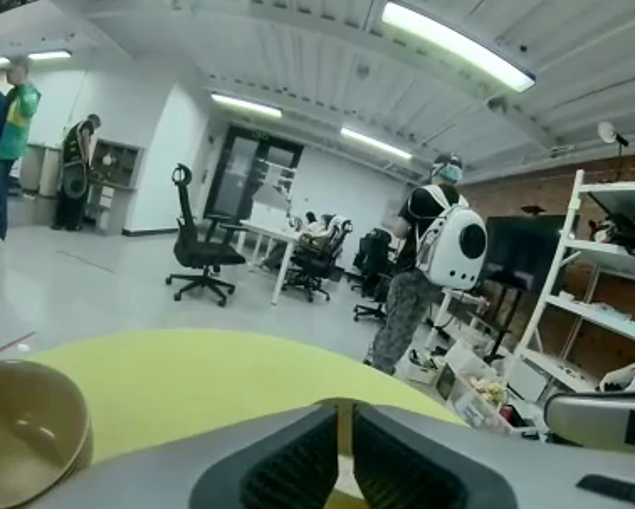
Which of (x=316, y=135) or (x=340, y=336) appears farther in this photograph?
(x=316, y=135)

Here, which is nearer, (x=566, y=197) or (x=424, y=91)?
(x=566, y=197)

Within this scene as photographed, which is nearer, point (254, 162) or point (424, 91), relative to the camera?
point (424, 91)

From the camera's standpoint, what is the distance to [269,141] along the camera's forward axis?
17.607 ft

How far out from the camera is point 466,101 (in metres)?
2.649

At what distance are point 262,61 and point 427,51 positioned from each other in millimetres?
2330

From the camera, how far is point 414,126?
386.0 cm

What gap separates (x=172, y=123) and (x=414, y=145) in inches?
164.61

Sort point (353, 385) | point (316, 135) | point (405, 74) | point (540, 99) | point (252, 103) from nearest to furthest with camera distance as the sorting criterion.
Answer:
point (353, 385)
point (540, 99)
point (405, 74)
point (252, 103)
point (316, 135)

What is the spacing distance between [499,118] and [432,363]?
2712mm

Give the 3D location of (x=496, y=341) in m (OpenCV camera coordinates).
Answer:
(1.817, 0.870, 2.129)

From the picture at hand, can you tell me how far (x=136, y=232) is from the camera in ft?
12.304

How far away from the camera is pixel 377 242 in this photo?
3249 mm

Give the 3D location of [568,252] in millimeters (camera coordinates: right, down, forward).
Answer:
(2004, -66, 1501)

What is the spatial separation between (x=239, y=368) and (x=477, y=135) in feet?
14.078

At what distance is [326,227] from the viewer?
13.932 feet

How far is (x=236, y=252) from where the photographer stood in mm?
2382

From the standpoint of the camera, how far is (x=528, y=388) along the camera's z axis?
1744mm

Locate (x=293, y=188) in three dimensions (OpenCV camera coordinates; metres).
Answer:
(-0.523, -1.391, 5.397)

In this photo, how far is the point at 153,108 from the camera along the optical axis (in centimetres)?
339.3

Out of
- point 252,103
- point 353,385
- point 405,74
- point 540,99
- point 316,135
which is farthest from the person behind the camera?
point 316,135

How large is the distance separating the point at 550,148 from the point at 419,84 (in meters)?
1.803

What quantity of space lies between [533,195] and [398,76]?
7.461ft
